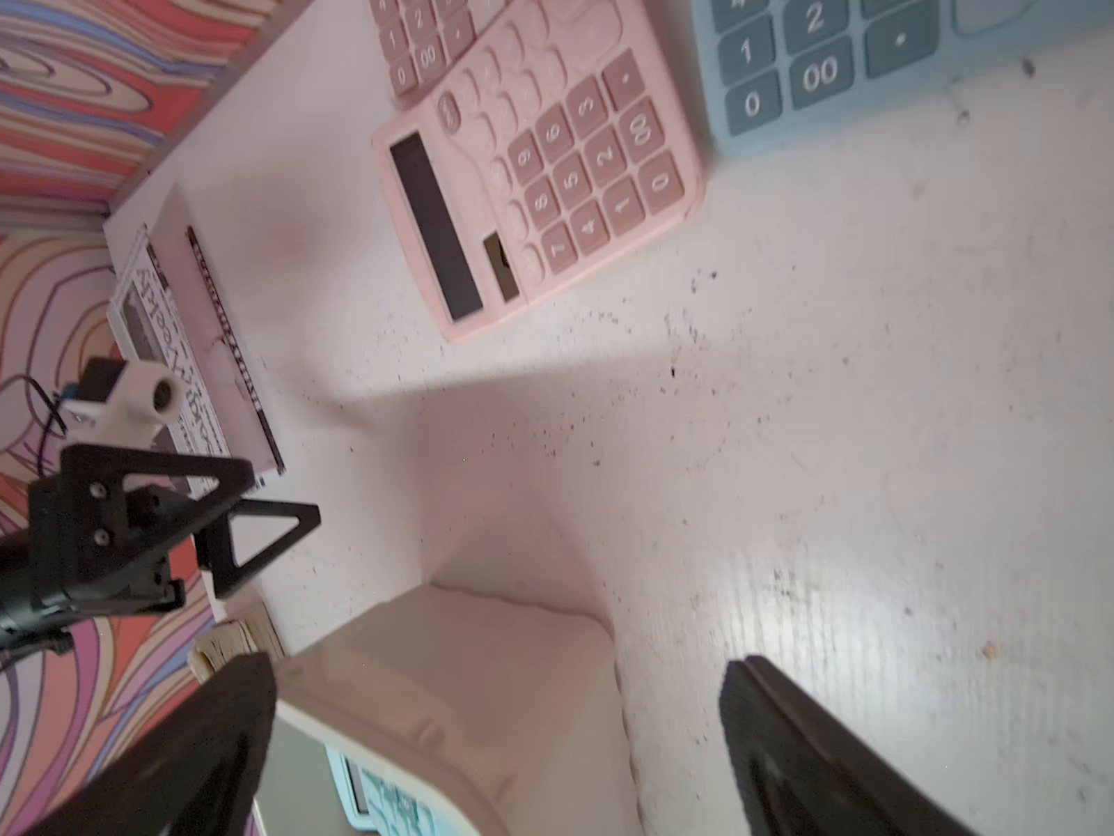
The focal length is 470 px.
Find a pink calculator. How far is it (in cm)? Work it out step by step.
Pixel: (540, 164)
Endpoints: (392, 217), (670, 78)
Size in pixels = √((670 - 392)² + (217 - 78)²) = 311 px
True size ≈ 15.1 cm
Distance = focal length · true size / size in pixels = 470 · 15.1 / 311 = 22.8 cm
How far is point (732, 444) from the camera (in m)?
0.223
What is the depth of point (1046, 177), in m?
0.152
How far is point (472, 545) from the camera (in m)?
0.338
